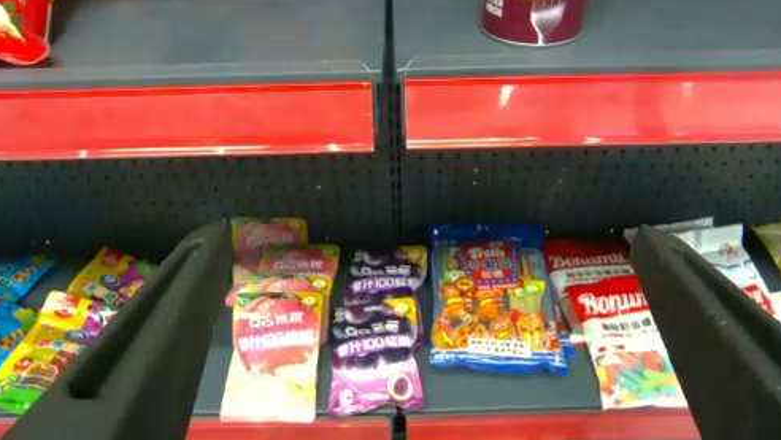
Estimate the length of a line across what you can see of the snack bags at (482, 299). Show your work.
Actual size ≈ 15.6 cm
Endpoints: (432, 299), (553, 299)
Apparent size = 553 - 432 = 121 px
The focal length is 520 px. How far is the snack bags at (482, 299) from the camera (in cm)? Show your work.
Distance from the camera = focal length × actual size / apparent size = 520 × 15.6 / 121 = 67.0 cm
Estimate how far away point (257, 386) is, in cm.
60.5
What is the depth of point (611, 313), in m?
0.641
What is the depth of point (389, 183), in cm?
72.1
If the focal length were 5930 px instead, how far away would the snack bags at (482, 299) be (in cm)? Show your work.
Distance from the camera = focal length × actual size / apparent size = 5930 × 15.6 / 121 = 764.5 cm
